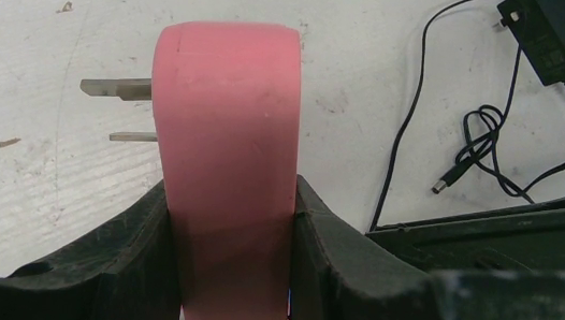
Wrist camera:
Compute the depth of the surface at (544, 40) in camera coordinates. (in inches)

approx. 13.6 inches

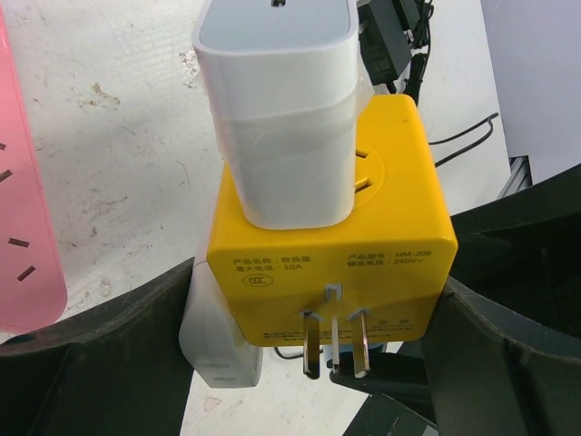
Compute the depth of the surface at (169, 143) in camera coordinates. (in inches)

approx. 10.0 inches

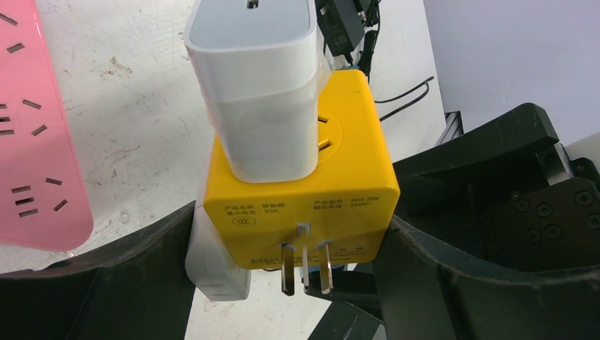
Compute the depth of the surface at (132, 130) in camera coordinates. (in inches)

approx. 8.8 inches

